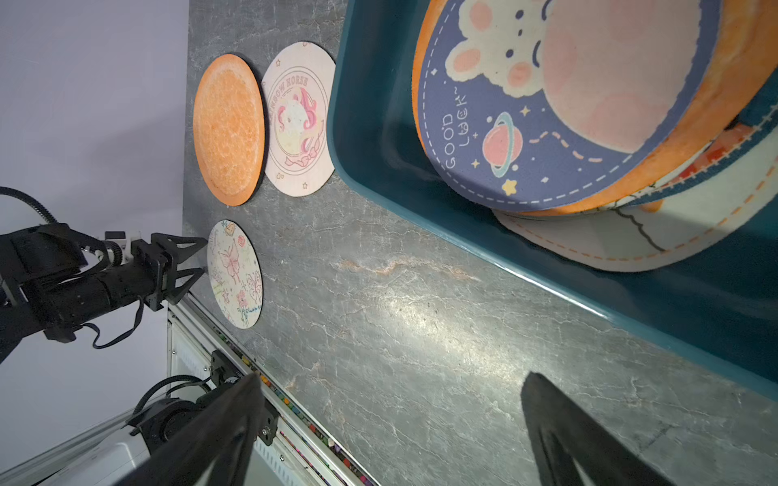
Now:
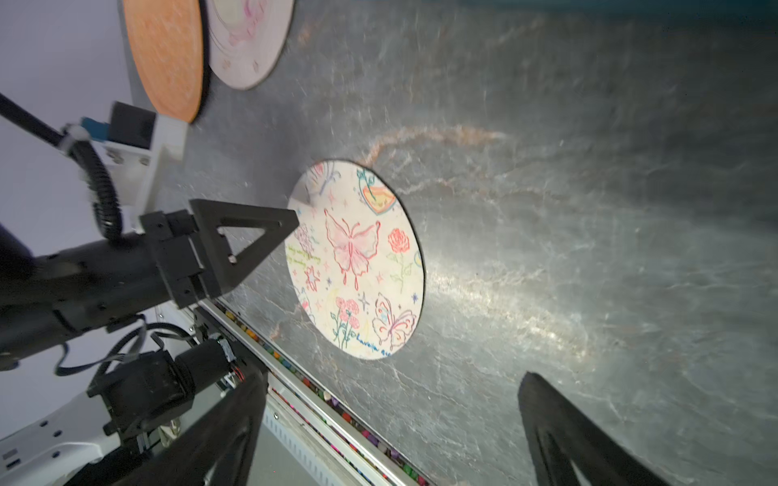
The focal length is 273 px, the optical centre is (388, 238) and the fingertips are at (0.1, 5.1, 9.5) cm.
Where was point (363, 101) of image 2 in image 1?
[386, 231]
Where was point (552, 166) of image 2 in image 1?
[508, 305]
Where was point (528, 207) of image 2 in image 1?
[493, 327]
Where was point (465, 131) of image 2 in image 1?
[454, 270]
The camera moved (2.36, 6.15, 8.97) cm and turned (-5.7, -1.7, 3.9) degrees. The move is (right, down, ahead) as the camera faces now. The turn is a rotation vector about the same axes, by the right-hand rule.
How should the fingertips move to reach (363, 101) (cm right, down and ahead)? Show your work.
In image 1: (386, 231)
Lens distortion: small, but non-square pixels can throw off triangulation
Estimated depth ≈ 20.8 cm
Right of the camera ≈ -1.9 cm
Down from the camera ≈ -9.8 cm
From the fingertips = (right, down, depth) - fingertips = (-1.9, -9.8, 20.8) - (0.1, 5.1, 9.5) = (-2.0, -14.9, 11.3) cm
Is that point where the fingertips would close? no
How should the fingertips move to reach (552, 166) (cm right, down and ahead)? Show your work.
In image 1: (508, 305)
Lens distortion: small, but non-square pixels can throw off triangulation
Estimated depth ≈ 15.3 cm
Right of the camera ≈ 9.2 cm
Down from the camera ≈ -3.8 cm
From the fingertips = (right, down, depth) - fingertips = (9.2, -3.8, 15.3) - (0.1, 5.1, 9.5) = (9.1, -8.9, 5.8) cm
Is that point where the fingertips would close? no
